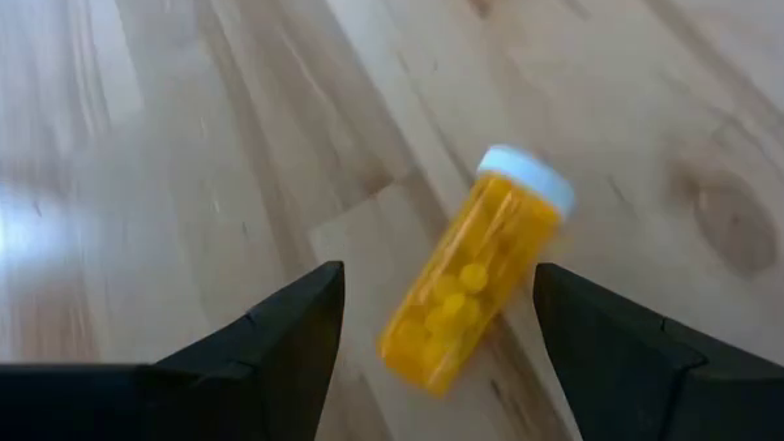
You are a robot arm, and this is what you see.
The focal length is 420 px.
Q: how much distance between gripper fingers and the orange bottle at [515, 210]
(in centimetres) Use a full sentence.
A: The distance from the fingertips to the orange bottle at [515, 210] is 2.5 cm.
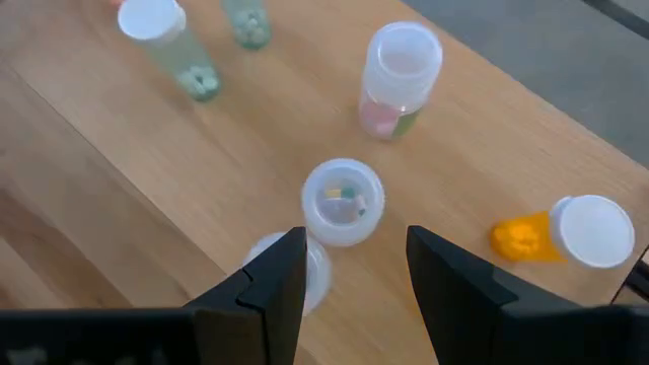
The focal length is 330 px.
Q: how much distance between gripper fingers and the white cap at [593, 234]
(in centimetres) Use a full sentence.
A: The distance from the fingertips to the white cap at [593, 234] is 8.3 cm.
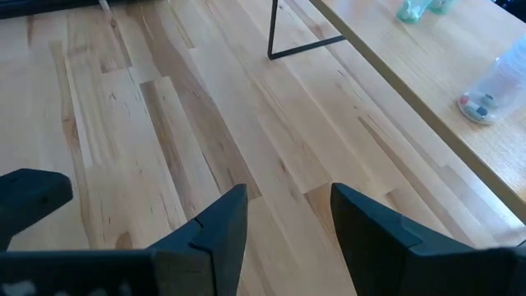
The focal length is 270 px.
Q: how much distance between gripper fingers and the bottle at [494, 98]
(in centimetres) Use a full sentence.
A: The distance from the fingertips to the bottle at [494, 98] is 17.8 cm.
